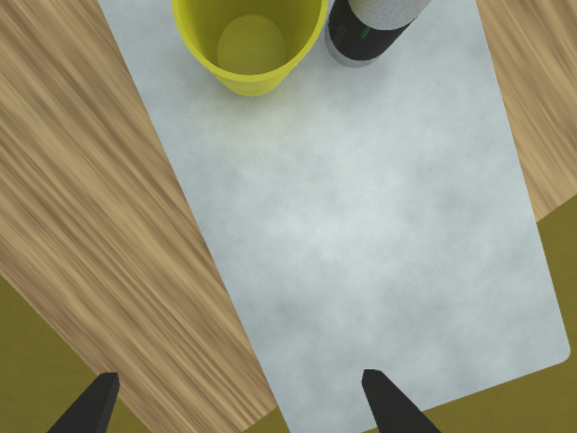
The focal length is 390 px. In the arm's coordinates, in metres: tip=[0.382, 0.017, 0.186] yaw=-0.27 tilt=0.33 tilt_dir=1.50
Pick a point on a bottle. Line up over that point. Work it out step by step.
Bottle: pixel (372, 19)
Spot straight below the gripper: (251, 256)
Offset right in the picture: about 0.059 m
Offset up in the picture: about 0.133 m
Picture right, in the arm's axes = (cos(yaw), sin(yaw)) = (cos(-0.27), sin(-0.27)) = (0.964, -0.267)
Picture up, in the arm's axes = (-sin(yaw), cos(yaw)) = (0.267, 0.964)
Move = offset right * picture right + offset up * picture up = 0.059 * (0.964, -0.267) + 0.133 * (0.267, 0.964) = (0.092, 0.112) m
New position = tip + move = (0.382, 0.017) + (0.092, 0.112) = (0.474, 0.129) m
Length of the move = sqrt(0.092^2 + 0.112^2) = 0.145 m
Lined up to begin with (within 0.02 m)? 0.145 >= 0.02, so no
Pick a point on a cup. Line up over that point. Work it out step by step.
Cup: pixel (249, 30)
Spot straight below the gripper: (251, 256)
Offset right in the picture: about -0.004 m
Offset up in the picture: about 0.153 m
Picture right, in the arm's axes = (cos(yaw), sin(yaw)) = (cos(-0.27), sin(-0.27)) = (0.964, -0.267)
Picture up, in the arm's axes = (-sin(yaw), cos(yaw)) = (0.267, 0.964)
Move = offset right * picture right + offset up * picture up = -0.004 * (0.964, -0.267) + 0.153 * (0.267, 0.964) = (0.037, 0.149) m
New position = tip + move = (0.382, 0.017) + (0.037, 0.149) = (0.419, 0.166) m
Length of the move = sqrt(0.037^2 + 0.149^2) = 0.154 m
Lined up to begin with (within 0.02 m)? 0.154 >= 0.02, so no
